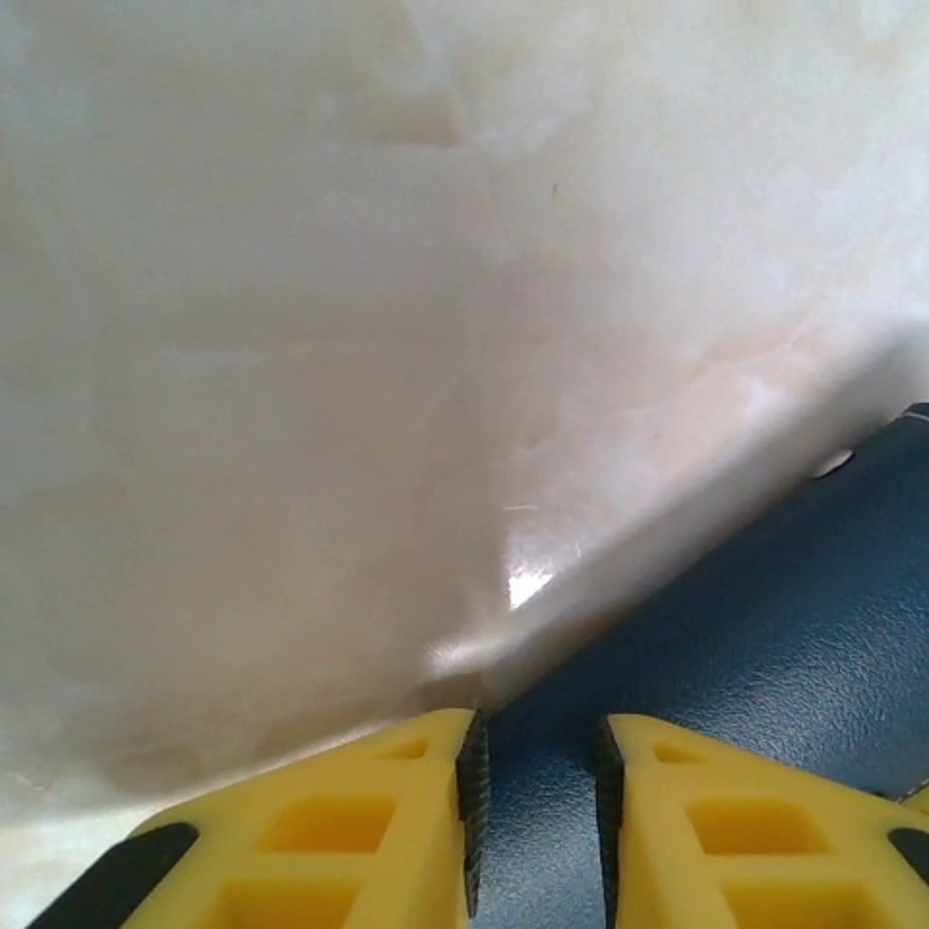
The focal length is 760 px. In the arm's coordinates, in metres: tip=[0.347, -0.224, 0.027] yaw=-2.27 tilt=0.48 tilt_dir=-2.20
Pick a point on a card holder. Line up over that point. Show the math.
Card holder: at (802, 639)
Spot straight below the gripper: (538, 741)
Error right in the picture ≈ 0.034 m
Error up in the picture ≈ 0.010 m
Picture right, in the arm's axes = (cos(yaw), sin(yaw)) = (cos(-2.27), sin(-2.27)) = (-0.644, -0.765)
Picture up, in the arm's axes = (-sin(yaw), cos(yaw)) = (0.765, -0.644)
Move = error right × picture right + error up × picture up = 0.034 × (-0.644, -0.765) + 0.010 × (0.765, -0.644) = (-0.014, -0.032) m
New position = tip + move = (0.347, -0.224) + (-0.014, -0.032) = (0.333, -0.256) m
Distance to move = √((-0.014)² + (-0.032)²) = 0.035 m
Lined up already (within 0.02 m)? 0.035 ≥ 0.02, so no
